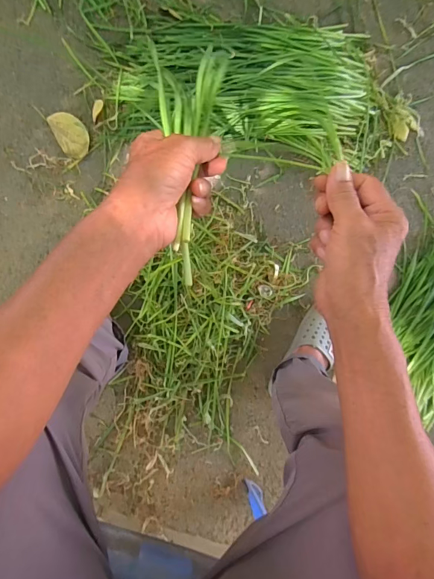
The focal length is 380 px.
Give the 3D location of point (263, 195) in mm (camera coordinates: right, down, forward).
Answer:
(104, -210, 839)

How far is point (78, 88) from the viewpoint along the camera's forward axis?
0.794 m

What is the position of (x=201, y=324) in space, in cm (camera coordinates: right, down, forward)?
(-3.1, 7.1, 76.5)

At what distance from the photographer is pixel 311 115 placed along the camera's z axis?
78.7cm

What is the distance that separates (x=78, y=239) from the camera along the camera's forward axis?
0.268m

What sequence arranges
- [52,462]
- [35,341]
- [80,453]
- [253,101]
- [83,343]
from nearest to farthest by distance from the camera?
[35,341]
[83,343]
[52,462]
[80,453]
[253,101]

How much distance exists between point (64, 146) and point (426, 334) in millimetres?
856

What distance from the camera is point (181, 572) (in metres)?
0.424

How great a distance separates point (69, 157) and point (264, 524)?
742 mm

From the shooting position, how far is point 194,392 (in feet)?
2.617

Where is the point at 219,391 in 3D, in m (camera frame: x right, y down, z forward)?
(0.006, 0.221, 0.821)

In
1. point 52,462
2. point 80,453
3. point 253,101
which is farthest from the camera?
point 253,101

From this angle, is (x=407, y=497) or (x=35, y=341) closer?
(x=35, y=341)

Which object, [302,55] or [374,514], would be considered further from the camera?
[302,55]

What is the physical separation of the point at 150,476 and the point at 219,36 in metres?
0.911

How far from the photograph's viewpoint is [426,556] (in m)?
0.274

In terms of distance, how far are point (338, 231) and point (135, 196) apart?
16.0 centimetres

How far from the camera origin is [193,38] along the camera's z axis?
2.484 feet

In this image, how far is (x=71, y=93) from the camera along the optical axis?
2.605 feet

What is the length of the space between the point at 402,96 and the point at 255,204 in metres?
0.435

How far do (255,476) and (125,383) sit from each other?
1.150 feet

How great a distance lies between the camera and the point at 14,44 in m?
0.778

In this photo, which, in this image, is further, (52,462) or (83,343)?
(52,462)
